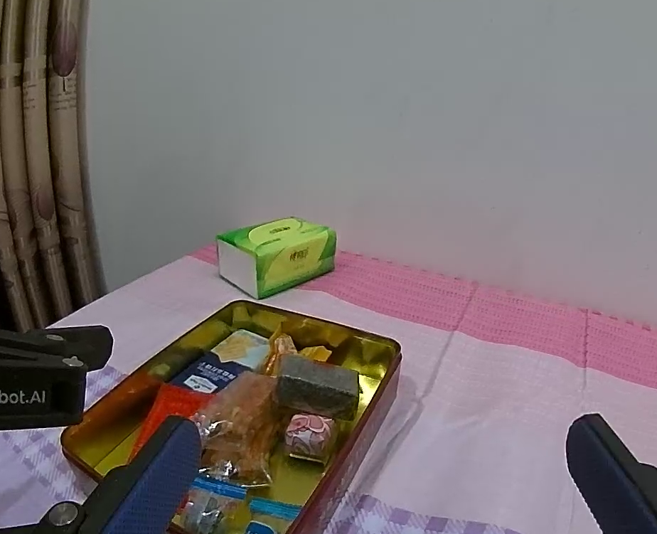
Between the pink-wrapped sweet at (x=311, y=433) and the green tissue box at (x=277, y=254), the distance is 271 mm.
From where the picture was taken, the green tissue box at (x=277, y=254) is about 528 mm away.
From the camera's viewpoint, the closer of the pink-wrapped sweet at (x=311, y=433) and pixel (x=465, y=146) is the pink-wrapped sweet at (x=311, y=433).
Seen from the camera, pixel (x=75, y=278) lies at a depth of 1008 mm.
